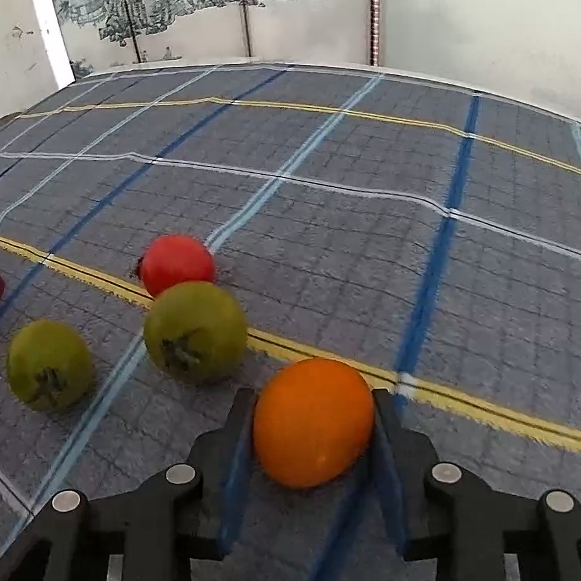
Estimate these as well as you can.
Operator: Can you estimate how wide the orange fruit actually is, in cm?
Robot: 3.3 centimetres
